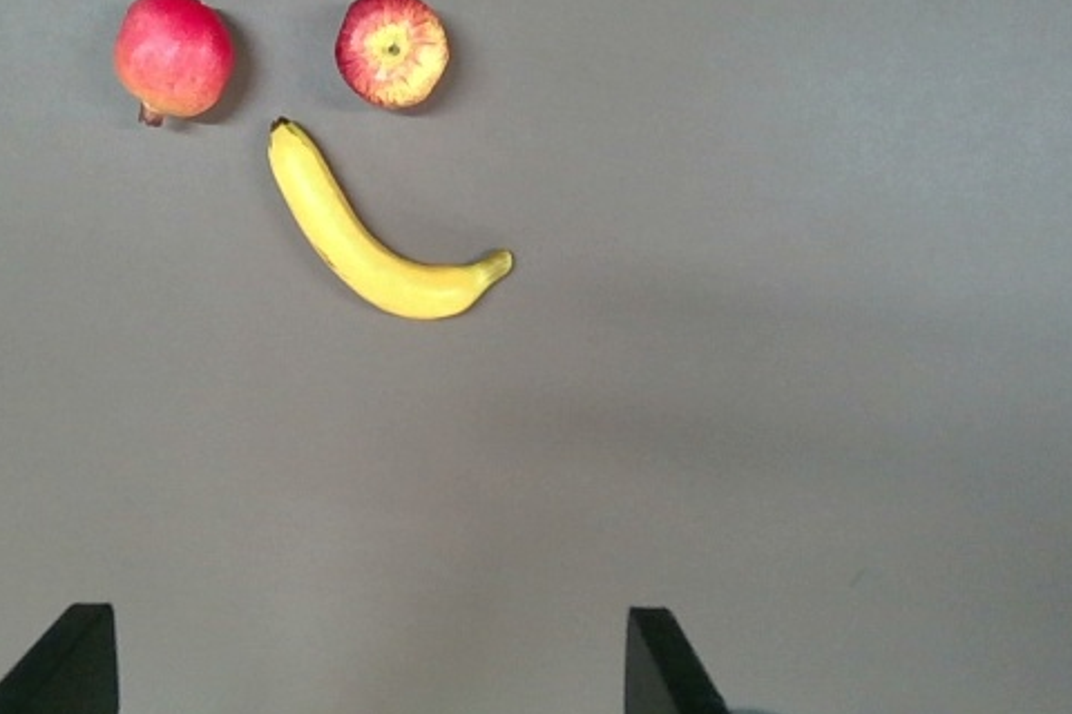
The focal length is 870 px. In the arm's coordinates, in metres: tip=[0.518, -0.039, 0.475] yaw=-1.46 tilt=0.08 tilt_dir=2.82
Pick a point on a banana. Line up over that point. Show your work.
Banana: at (405, 288)
Where the gripper would land: (433, 310)
Offset right in the image ≈ -0.019 m
Offset up in the image ≈ 0.016 m
Image right, in the arm's axes = (cos(yaw), sin(yaw)) = (cos(-1.46), sin(-1.46)) = (0.111, -0.994)
Image up, in the arm's axes = (-sin(yaw), cos(yaw)) = (0.994, 0.111)
Move = offset right · image right + offset up · image up = -0.019 · (0.111, -0.994) + 0.016 · (0.994, 0.111) = (0.014, 0.021) m
Target = tip + move = (0.518, -0.039) + (0.014, 0.021) = (0.532, -0.018) m
Distance to move = √(0.014² + 0.021²) = 0.025 m
Lined up before moving (within 0.02 m)? 0.025 ≥ 0.02, so no
